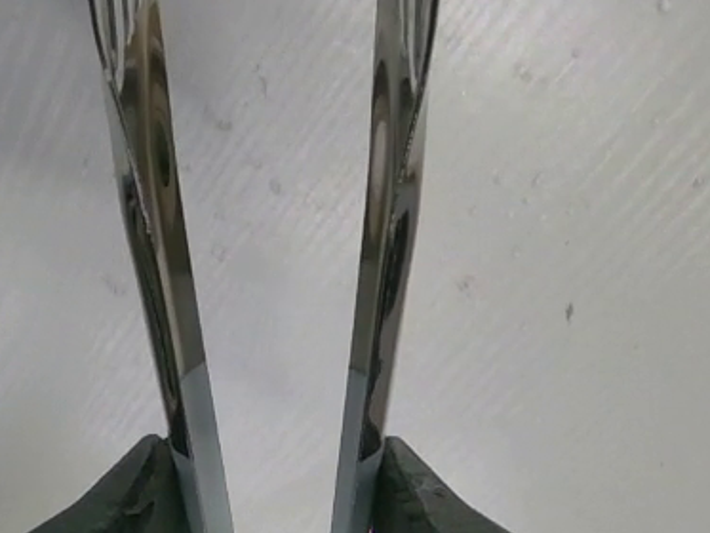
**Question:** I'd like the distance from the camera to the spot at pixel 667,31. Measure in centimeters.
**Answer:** Relative to the camera, the spot at pixel 667,31 sits at a depth of 19.9 cm.

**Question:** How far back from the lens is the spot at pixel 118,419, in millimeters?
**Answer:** In this image, the depth of the spot at pixel 118,419 is roughly 246 mm.

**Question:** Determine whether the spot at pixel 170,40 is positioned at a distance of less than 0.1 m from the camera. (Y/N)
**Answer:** N

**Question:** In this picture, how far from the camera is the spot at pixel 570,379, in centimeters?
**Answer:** The spot at pixel 570,379 has a depth from the camera of 26.4 cm.

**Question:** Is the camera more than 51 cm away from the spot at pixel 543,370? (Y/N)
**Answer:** N

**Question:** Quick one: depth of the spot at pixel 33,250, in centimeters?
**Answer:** The distance from the camera to the spot at pixel 33,250 is 20.8 cm.

